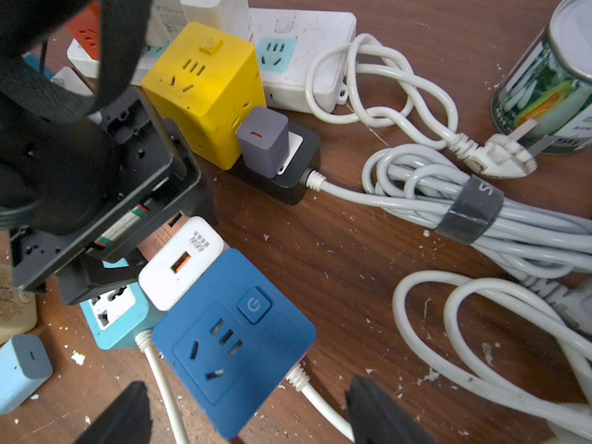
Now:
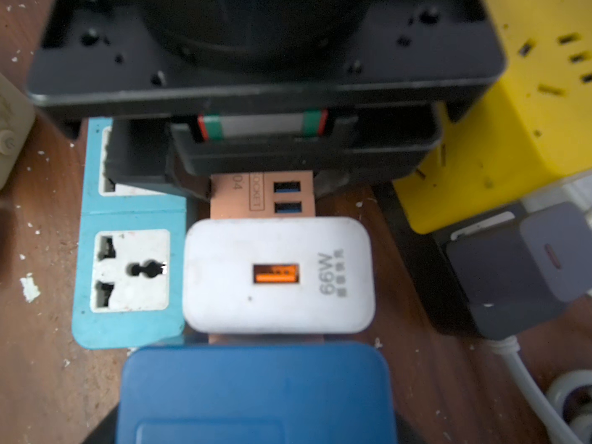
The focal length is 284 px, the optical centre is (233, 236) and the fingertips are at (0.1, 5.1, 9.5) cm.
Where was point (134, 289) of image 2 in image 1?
[116, 305]
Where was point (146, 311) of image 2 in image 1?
[127, 310]
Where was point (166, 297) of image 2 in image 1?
[131, 295]
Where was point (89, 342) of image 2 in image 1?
[110, 344]
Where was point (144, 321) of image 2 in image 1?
[128, 315]
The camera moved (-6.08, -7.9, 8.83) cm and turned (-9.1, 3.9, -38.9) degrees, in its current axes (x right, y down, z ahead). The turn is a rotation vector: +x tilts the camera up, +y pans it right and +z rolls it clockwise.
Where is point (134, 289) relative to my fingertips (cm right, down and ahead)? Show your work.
Same point in image 1: (116, 305)
Lens distortion: small
Corrected for the turn = (116, 305) rotated by (9.1, -3.9, 38.9) degrees = (91, 166)
Parallax in y = 166 - 289 = -123 px
Pixels from centre = 166 - 236 = -70 px
Depth = (focal length · move down - pixels from centre · move ahead) / parallax = (284 · (-7.9) - (-70) · 8.83) / (-123) = (-2243.6 - (-618.1)) / (-123) = -1625.5 / (-123) = 13.2 cm
Right of the camera ≈ -4.6 cm
Down from the camera ≈ 2.3 cm
From the fingertips = (right, down, depth) - fingertips = (-4.6, 2.3, 13.2) - (0.1, 5.1, 9.5) = (-4.7, -2.8, 3.7) cm
Would the fingertips close on that exact spot? no
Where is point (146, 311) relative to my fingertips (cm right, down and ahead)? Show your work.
Same point in image 1: (127, 310)
Lens distortion: small
Corrected for the turn = (127, 310) rotated by (9.1, -3.9, 38.9) degrees = (98, 178)
Parallax in y = 178 - 311 = -133 px
Pixels from centre = 178 - 236 = -58 px
Depth = (focal length · move down - pixels from centre · move ahead) / parallax = (284 · (-7.9) - (-58) · 8.83) / (-133) = (-2243.6 - (-512.14)) / (-133) = -1731.46 / (-133) = 13.0 cm
Right of the camera ≈ -4.0 cm
Down from the camera ≈ 3.2 cm
From the fingertips = (right, down, depth) - fingertips = (-4.0, 3.2, 13.0) - (0.1, 5.1, 9.5) = (-4.1, -1.9, 3.5) cm
Would the fingertips close on that exact spot? no
